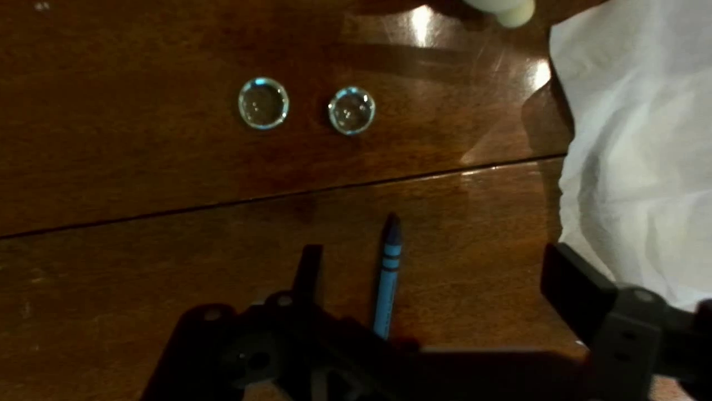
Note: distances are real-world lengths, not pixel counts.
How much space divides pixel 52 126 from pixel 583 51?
0.203 meters

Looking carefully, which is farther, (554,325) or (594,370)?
(554,325)

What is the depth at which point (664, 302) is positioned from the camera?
11.3 centimetres

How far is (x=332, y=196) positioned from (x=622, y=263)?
5.71 inches

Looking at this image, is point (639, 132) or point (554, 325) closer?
point (639, 132)

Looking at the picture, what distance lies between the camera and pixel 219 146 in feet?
0.522

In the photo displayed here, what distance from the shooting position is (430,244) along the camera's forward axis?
7.51 inches

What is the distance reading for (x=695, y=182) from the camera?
0.624ft

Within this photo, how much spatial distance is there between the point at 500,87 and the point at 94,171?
0.164m

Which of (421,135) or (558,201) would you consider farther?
(558,201)

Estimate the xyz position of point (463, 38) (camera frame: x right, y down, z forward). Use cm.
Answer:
(4.1, -6.5, 16.0)

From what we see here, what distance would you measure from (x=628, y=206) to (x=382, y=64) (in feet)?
0.425

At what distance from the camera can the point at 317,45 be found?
15.2 cm

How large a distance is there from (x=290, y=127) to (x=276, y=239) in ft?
0.162

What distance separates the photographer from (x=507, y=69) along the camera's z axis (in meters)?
0.167

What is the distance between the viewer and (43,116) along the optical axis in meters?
0.145

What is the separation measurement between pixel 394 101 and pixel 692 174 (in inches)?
5.71

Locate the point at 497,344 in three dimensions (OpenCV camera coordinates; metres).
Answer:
(0.075, 0.076, 0.221)

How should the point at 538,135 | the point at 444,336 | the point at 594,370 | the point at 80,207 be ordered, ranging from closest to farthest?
1. the point at 594,370
2. the point at 80,207
3. the point at 538,135
4. the point at 444,336

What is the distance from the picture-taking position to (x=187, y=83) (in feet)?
0.489

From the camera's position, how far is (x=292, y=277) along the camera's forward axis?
185 millimetres

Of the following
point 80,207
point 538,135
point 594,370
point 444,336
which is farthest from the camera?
point 444,336

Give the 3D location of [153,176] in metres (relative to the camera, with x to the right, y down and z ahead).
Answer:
(-0.080, -0.010, 0.159)
